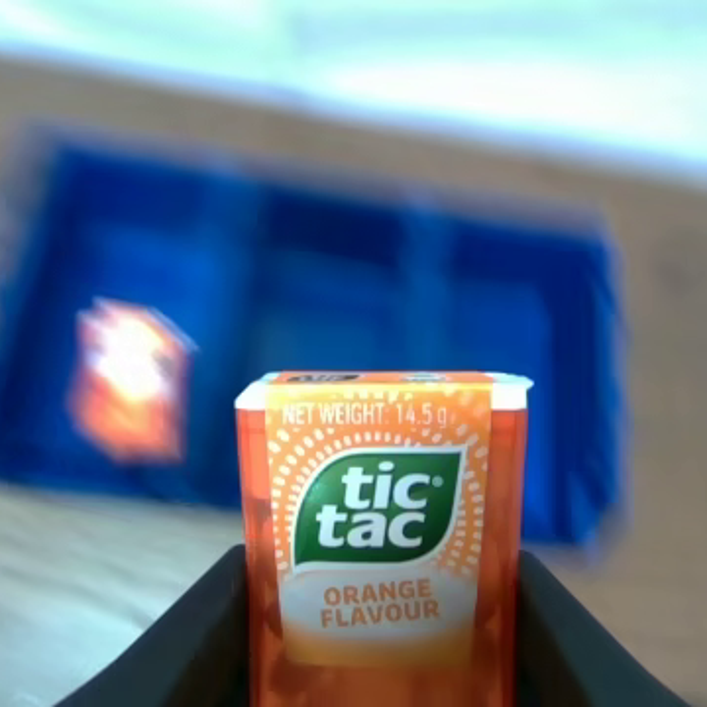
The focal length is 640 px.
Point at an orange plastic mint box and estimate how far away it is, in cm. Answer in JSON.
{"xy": [380, 452], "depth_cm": 7.8}
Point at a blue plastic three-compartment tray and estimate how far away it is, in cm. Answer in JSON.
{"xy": [315, 271], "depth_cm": 38.0}
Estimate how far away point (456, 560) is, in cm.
7.9
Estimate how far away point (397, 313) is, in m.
0.39
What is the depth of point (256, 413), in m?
0.08
